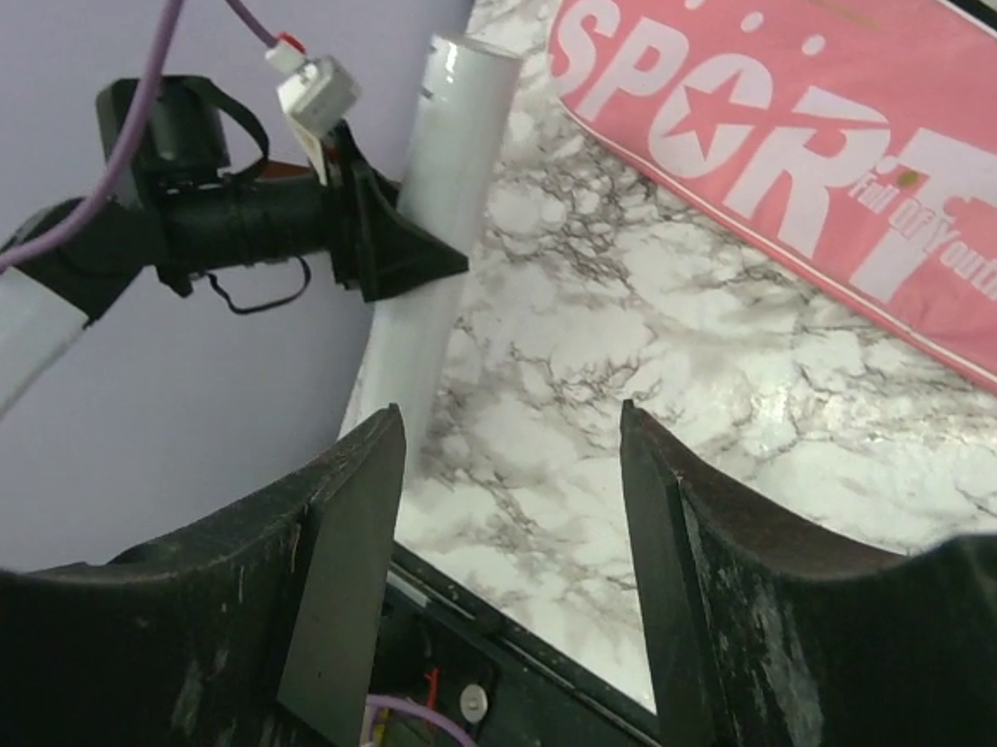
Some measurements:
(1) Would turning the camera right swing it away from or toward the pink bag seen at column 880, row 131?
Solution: toward
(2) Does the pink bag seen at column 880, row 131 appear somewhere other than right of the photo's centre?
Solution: no
